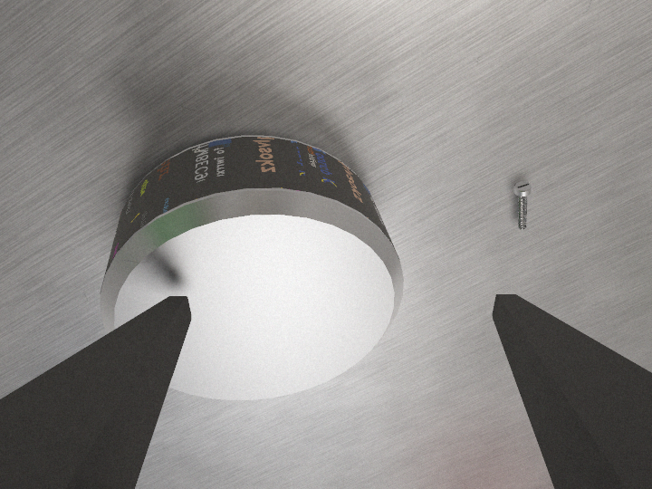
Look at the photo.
[request] From this vantage point, how far off is the surface at <465, 326> (cm)? Round it. Format: JSON
[reply] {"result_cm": 21}
[request] Estimate how far from the lens the bolt near <522, 194> is. Answer in cm. Round it. Format: JSON
[reply] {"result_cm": 16}
[request] I'd like the distance from the camera to the surface at <493, 67>. Answer in cm. Round it. Format: JSON
[reply] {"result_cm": 13}
